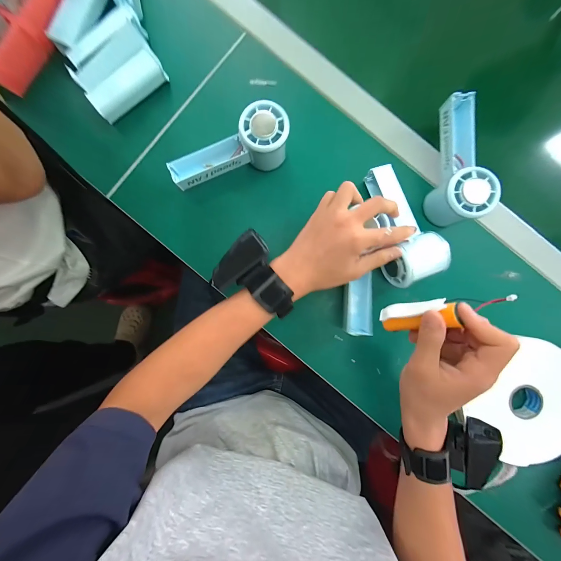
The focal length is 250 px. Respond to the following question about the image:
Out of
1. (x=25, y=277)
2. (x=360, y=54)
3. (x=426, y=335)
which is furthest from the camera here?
(x=360, y=54)

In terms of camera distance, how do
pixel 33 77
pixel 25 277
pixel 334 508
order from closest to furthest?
1. pixel 334 508
2. pixel 33 77
3. pixel 25 277

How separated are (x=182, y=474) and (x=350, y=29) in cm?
134.0

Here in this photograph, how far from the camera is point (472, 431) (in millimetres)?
247

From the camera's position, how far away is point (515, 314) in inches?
13.95

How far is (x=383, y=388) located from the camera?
330 mm

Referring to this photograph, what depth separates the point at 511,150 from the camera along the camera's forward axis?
2.954 ft

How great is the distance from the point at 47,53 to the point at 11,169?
0.21 metres

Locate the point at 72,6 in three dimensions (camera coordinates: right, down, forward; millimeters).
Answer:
(-264, -348, 315)

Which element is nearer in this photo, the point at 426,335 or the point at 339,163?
the point at 426,335

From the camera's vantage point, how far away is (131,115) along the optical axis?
13.44 inches

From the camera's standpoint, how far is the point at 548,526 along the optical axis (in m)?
0.33

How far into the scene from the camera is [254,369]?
0.44 metres

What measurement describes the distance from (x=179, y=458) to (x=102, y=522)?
10.2cm

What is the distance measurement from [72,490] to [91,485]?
0.037ft

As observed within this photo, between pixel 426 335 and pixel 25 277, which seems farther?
pixel 25 277

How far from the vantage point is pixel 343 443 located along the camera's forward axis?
0.41 meters

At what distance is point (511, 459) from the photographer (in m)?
0.32

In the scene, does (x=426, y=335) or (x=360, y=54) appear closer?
(x=426, y=335)

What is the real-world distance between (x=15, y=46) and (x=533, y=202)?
54.70 inches

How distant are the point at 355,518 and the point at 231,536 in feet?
0.49

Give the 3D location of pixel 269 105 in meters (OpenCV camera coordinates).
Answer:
(-0.012, -0.201, 0.284)

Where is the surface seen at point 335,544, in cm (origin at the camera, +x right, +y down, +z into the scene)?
(5.8, 27.8, 26.1)
